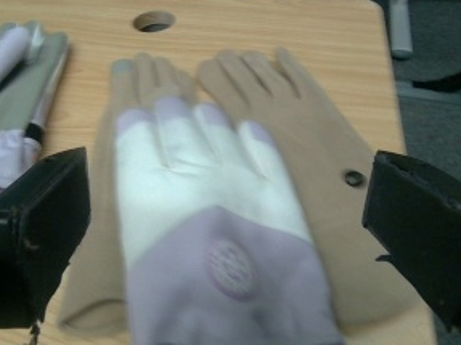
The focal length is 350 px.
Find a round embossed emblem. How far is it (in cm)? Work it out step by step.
Position in the image: (230, 267)
Edges: (217, 241), (245, 297)
Span in the image = √((245 - 217)² + (297 - 241)²) = 63 px
Actual span ≈ 2.8 cm
Depth = focal length · actual span / span in the image = 350 · 2.8 / 63 = 15.6 cm
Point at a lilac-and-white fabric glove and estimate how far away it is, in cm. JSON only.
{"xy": [206, 225], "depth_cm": 17.5}
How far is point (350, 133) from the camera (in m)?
0.259
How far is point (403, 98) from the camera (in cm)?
117.0
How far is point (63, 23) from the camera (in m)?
0.419
